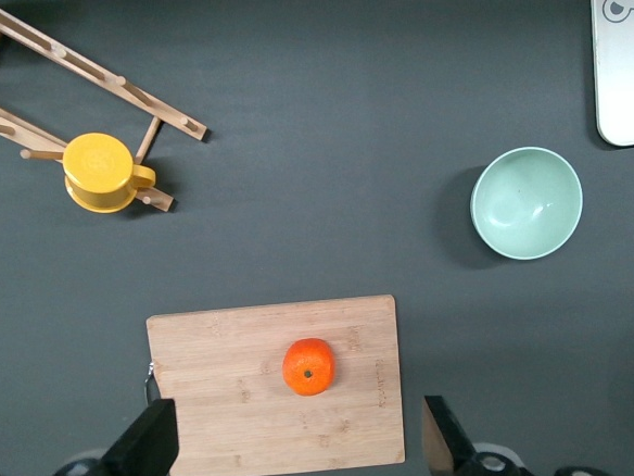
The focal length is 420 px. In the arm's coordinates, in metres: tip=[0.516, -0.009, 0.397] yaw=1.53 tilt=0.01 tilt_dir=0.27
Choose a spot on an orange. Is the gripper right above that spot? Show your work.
Orange: at (308, 366)
Where the gripper would land: (319, 282)
Error right in the image ≈ -0.014 m
Error up in the image ≈ -0.096 m
Image right, in the arm's axes = (cos(yaw), sin(yaw)) = (cos(1.53), sin(1.53)) = (0.041, 0.999)
Image up, in the arm's axes = (-sin(yaw), cos(yaw)) = (-0.999, 0.041)
Move = error right × image right + error up × image up = -0.014 × (0.041, 0.999) + (-0.096) × (-0.999, 0.041) = (0.095, -0.018) m
Goal = tip + move = (0.516, -0.009) + (0.095, -0.018) = (0.611, -0.027) m
Distance to move = √(0.095² + (-0.018)²) = 0.097 m
Lined up (within 0.02 m)? 0.097 ≥ 0.02, so no
